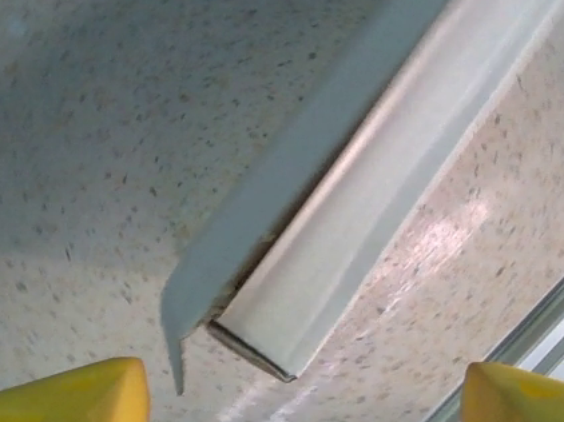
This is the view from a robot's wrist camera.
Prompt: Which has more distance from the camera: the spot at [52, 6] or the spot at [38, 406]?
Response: The spot at [52, 6].

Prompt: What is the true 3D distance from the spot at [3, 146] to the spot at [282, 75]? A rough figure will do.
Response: About 134mm.

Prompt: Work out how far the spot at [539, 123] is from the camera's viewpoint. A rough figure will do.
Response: About 290mm.

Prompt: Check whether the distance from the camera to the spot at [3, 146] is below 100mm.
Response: No.

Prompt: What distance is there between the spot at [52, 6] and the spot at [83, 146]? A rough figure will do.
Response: About 65mm.

